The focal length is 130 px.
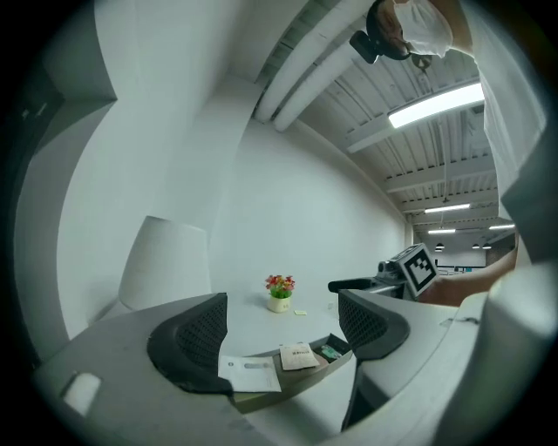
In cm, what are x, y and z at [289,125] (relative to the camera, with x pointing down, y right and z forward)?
(-109.0, 9.4, 124.3)

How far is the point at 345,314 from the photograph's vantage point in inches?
2.92

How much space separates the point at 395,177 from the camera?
218.8 cm

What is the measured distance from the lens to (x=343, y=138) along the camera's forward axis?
1.728 meters

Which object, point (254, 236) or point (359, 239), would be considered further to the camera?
point (359, 239)

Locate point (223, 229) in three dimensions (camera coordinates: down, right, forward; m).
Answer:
(0.041, -0.443, 0.965)

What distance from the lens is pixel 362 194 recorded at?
1942 millimetres

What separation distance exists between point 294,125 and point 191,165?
4.294ft

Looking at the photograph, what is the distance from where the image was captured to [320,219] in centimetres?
144.5

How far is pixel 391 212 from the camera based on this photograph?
8.443 feet

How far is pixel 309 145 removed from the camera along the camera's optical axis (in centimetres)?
148.0

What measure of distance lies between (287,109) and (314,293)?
1.938 m

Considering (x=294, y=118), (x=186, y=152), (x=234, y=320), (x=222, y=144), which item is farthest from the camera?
(x=294, y=118)

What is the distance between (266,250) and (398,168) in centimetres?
286.9

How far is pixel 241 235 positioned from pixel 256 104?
4.366ft

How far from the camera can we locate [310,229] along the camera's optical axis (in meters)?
1.369

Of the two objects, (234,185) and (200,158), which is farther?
(234,185)
